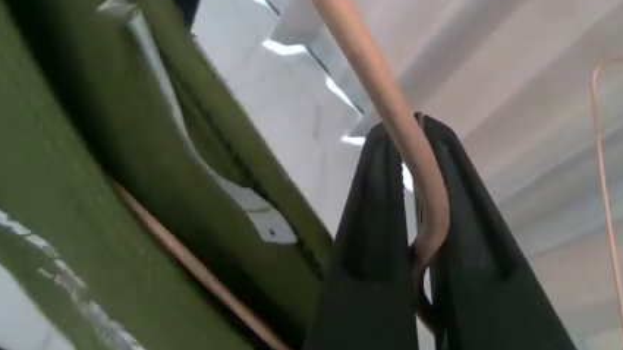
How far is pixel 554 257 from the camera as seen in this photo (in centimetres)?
125.3

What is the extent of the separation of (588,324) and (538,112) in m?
0.654

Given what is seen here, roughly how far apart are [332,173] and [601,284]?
797 mm

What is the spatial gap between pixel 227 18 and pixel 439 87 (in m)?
0.716

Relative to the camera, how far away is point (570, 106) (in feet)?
3.341

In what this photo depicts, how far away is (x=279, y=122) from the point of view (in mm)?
1425

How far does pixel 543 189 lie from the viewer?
3.714 ft

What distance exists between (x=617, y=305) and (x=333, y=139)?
912 millimetres

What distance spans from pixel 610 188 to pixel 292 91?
0.933m

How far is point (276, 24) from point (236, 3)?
5.61 inches

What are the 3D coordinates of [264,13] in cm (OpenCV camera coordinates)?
(-15.5, -54.7, 160.5)

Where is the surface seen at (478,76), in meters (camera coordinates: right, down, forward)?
(0.430, -0.253, 1.168)

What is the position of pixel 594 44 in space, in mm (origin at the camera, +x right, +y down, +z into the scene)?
(589, -271, 911)

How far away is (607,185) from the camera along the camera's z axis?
3.375 ft

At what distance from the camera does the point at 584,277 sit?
47.87 inches

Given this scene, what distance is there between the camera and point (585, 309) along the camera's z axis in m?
1.264

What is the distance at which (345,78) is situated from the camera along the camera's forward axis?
5.031 feet

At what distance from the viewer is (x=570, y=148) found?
104.1 cm
